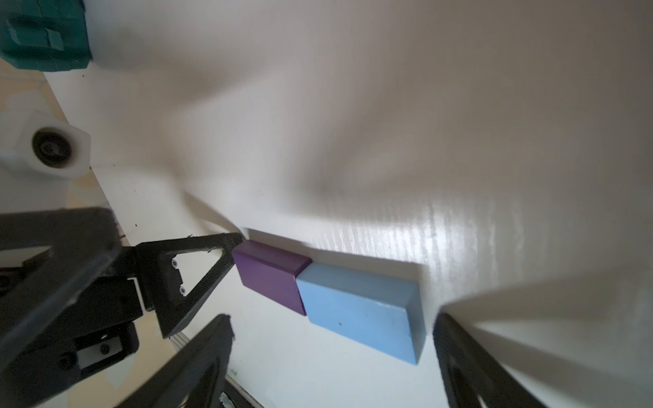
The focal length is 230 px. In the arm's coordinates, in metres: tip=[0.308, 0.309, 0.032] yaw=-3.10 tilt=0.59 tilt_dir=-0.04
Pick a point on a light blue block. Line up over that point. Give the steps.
Light blue block: at (360, 317)
Where the gripper would land: (343, 312)
Gap right in the picture ≈ 0.009 m
Gap up in the picture ≈ 0.003 m
Picture right, in the arm's axes = (cos(yaw), sin(yaw)) = (cos(-3.10), sin(-3.10)) = (-0.999, -0.042)
Picture up, in the arm's axes = (-sin(yaw), cos(yaw)) = (0.042, -0.999)
Move = gap right × picture right + gap up × picture up = 0.009 × (-0.999, -0.042) + 0.003 × (0.042, -0.999) = (-0.009, -0.003) m
Goal = tip + move = (0.308, 0.309) + (-0.009, -0.003) = (0.299, 0.306) m
Length of the move = √((-0.009)² + (-0.003)²) = 0.009 m
Lined up already (within 0.02 m)? 0.009 < 0.02, so yes
